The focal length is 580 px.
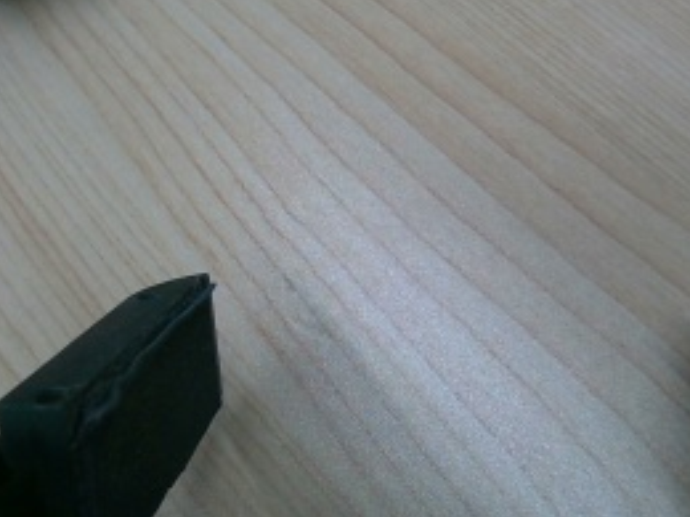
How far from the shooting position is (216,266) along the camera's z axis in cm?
12.2

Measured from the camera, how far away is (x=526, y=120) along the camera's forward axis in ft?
0.420

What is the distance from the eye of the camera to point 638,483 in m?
0.087

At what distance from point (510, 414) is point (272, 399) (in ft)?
0.140

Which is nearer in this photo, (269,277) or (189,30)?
(269,277)

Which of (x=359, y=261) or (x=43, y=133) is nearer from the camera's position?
(x=359, y=261)

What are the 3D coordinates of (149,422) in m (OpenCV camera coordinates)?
(-0.023, 0.020, 0.072)

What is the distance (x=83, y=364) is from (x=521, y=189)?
0.088 metres

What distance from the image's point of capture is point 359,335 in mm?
109

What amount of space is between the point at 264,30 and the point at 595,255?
10.5 centimetres

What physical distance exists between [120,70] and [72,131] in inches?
0.85

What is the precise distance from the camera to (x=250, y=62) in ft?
0.499

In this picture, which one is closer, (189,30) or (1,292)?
(1,292)

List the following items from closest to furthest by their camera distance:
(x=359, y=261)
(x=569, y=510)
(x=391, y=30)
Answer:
(x=569, y=510) → (x=359, y=261) → (x=391, y=30)

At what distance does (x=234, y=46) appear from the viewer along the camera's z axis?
156 mm

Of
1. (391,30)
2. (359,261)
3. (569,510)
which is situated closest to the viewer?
(569,510)

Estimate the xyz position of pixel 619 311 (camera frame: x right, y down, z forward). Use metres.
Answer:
(0.051, 0.010, 0.102)

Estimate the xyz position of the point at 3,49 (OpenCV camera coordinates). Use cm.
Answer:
(-9.2, -5.7, 16.9)

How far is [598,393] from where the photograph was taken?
96 millimetres

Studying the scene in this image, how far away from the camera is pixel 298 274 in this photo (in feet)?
0.387

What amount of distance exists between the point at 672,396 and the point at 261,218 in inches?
3.44

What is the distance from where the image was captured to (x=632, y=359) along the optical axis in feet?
0.319

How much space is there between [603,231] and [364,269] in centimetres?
4.9
